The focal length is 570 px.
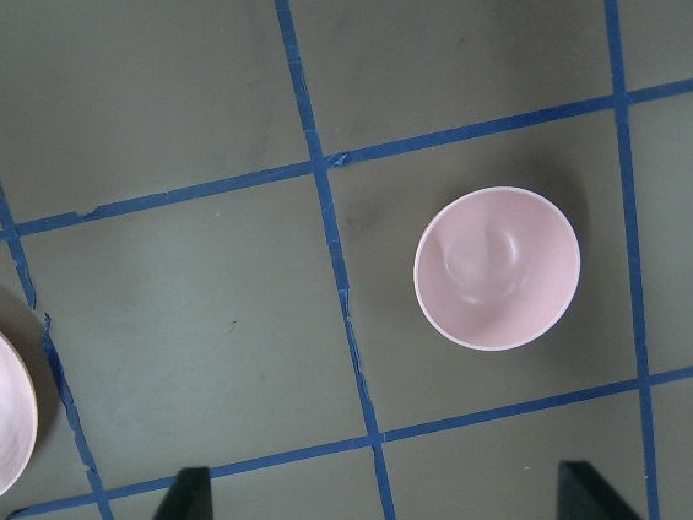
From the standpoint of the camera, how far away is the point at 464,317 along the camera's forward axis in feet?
1.46

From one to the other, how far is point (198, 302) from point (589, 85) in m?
0.34

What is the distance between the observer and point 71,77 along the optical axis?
16.30 inches

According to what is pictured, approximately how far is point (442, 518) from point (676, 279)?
28.7cm

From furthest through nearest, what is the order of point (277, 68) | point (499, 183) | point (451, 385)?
point (451, 385)
point (499, 183)
point (277, 68)

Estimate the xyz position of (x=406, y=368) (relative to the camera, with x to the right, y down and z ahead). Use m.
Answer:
(0.050, 0.091, 0.476)

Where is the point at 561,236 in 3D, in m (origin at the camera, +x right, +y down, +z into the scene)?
(0.153, -0.017, 0.410)

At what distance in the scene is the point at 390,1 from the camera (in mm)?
415

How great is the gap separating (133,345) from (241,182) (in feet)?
0.53

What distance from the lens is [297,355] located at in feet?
1.53

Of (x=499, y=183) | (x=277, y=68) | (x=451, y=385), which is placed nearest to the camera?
(x=277, y=68)

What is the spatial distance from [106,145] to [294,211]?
149mm

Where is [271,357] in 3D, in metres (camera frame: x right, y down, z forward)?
(-0.062, 0.080, 0.467)

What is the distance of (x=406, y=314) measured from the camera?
467mm

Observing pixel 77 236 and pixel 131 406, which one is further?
pixel 131 406

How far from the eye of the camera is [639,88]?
0.44 m

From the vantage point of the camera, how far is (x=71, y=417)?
1.534 ft

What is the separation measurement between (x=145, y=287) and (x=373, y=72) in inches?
9.51

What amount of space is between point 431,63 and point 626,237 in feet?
0.69

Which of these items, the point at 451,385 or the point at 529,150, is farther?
the point at 451,385

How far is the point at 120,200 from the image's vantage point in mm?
434

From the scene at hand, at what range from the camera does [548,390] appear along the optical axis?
0.49m
